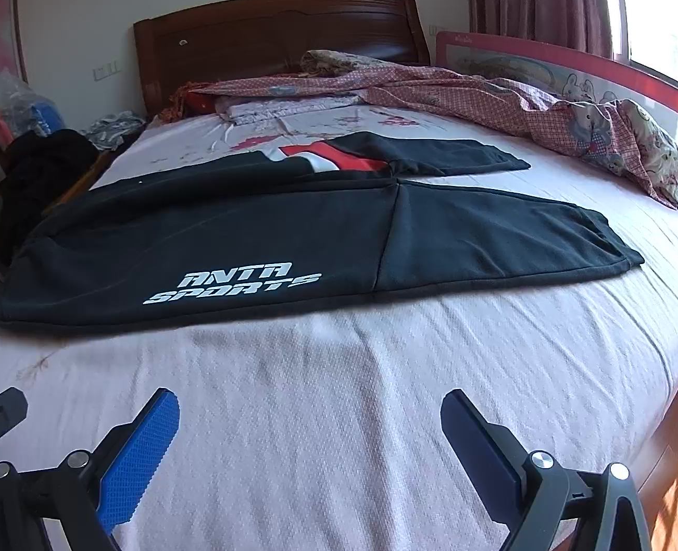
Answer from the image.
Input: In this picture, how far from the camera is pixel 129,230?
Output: Somewhere near 32 centimetres.
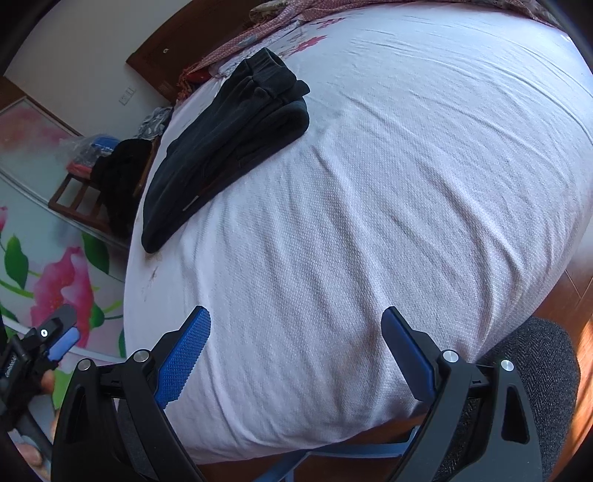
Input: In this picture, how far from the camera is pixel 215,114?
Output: Somewhere near 27 centimetres.
